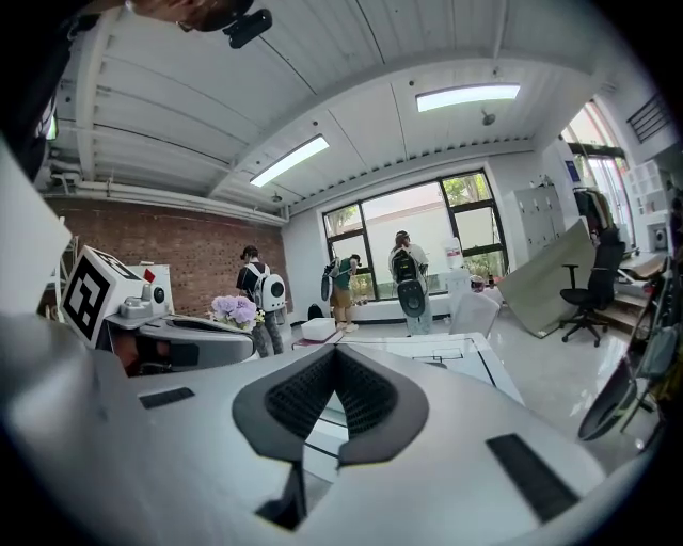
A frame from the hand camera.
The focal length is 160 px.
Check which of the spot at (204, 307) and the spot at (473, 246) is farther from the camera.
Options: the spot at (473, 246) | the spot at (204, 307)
the spot at (473, 246)

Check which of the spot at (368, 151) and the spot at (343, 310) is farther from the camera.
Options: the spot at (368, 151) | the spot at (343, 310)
the spot at (343, 310)

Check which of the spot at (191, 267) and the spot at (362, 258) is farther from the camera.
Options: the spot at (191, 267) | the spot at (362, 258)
the spot at (362, 258)

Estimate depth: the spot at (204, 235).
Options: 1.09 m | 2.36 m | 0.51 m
2.36 m

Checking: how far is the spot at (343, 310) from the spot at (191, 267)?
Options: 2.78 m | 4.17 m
2.78 m

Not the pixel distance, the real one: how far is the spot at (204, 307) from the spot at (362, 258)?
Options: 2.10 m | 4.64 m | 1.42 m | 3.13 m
3.13 m

